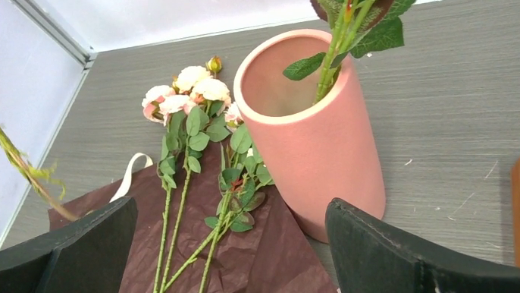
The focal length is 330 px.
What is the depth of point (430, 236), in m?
0.397
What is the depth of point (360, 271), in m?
0.110
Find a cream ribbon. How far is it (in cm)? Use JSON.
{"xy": [126, 184], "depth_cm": 62.4}
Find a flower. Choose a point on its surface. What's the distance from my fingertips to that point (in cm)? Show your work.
Where the fingertips would meet: at (228, 205), depth: about 14.9 cm
Flower: at (192, 74), depth: about 62.9 cm
Ahead = object depth - fingertip depth = 62.9 - 14.9 = 48.0 cm
Right of the fingertips: about -7.8 cm
Down from the fingertips: about -19.2 cm
Straight-line distance = sqrt(ahead^2 + right^2 + down^2) = sqrt(48.0^2 + (-7.8)^2 + (-19.2)^2) = 52.3 cm
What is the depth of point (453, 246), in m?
0.383
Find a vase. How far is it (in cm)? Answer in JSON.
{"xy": [313, 140], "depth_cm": 23.2}
